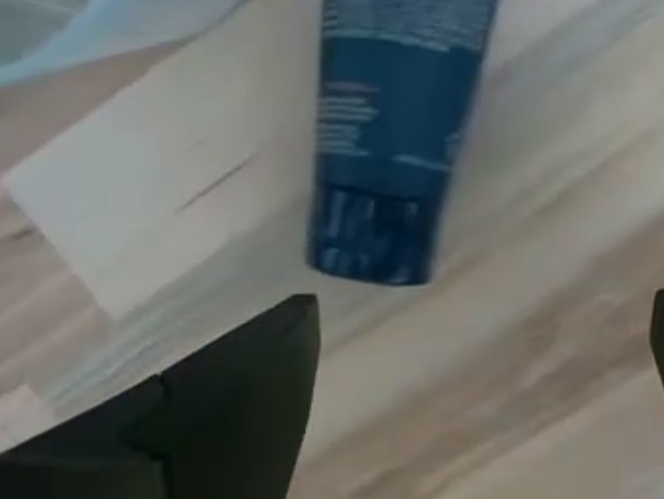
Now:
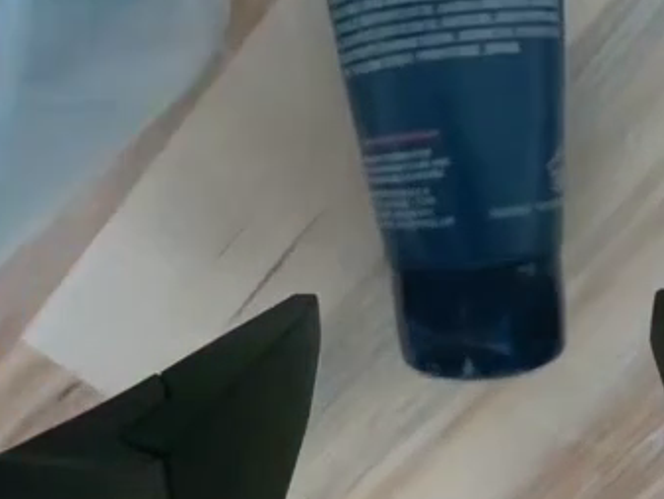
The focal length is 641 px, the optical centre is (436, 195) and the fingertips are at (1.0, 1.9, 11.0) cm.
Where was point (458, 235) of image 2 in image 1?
[368, 168]
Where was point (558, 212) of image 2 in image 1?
[447, 175]
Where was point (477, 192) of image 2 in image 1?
[391, 140]
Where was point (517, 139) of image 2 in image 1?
[431, 112]
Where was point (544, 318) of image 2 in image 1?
[416, 249]
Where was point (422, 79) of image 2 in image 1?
[375, 51]
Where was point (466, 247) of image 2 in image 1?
[372, 178]
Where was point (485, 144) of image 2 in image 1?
[407, 109]
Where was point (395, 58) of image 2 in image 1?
[361, 31]
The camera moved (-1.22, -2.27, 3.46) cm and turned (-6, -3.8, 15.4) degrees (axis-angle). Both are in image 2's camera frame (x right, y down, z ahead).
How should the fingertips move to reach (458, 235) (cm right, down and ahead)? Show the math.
In image 1: (368, 168)
Lens distortion: small
Corrected for the turn = (368, 168) rotated by (6, 3.8, -15.4) degrees = (396, 115)
Parallax in y = 115 - 235 = -120 px
Pixels from centre = 115 - 195 = -80 px
Depth = (focal length · move down - pixels from centre · move ahead) / parallax = (641 · (-2.27) - (-80) · 3.46) / (-120) = (-1455.07 - (-276.8)) / (-120) = -1178.27 / (-120) = 9.8 cm
Right of the camera = (x - centre x) · depth / focal length = (458 - 436) · 9.8 / 641 = 0.3 cm
Down from the camera = (y - centre y) · depth / focal length = (235 - 195) · 9.8 / 641 = 0.6 cm
From the fingertips = (right, down, depth) - fingertips = (0.3, 0.6, 9.8) - (1.0, 1.9, 11.0) = (-0.7, -1.3, -1.2) cm
Between the fingers? maybe
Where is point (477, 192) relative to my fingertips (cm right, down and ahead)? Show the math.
In image 1: (391, 140)
Lens distortion: small
Corrected for the turn = (391, 140) rotated by (6, 3.8, -15.4) degrees = (411, 81)
Parallax in y = 81 - 192 = -111 px
Pixels from centre = 81 - 195 = -114 px
Depth = (focal length · move down - pixels from centre · move ahead) / parallax = (641 · (-2.27) - (-114) · 3.46) / (-111) = (-1455.07 - (-394.44)) / (-111) = -1060.63 / (-111) = 9.6 cm
Right of the camera = (x - centre x) · depth / focal length = (477 - 436) · 9.6 / 641 = 0.6 cm
Down from the camera = (y - centre y) · depth / focal length = (192 - 195) · 9.6 / 641 = 0.0 cm
From the fingertips = (right, down, depth) - fingertips = (0.6, 0.0, 9.6) - (1.0, 1.9, 11.0) = (-0.4, -1.9, -1.4) cm
Between the fingers? no
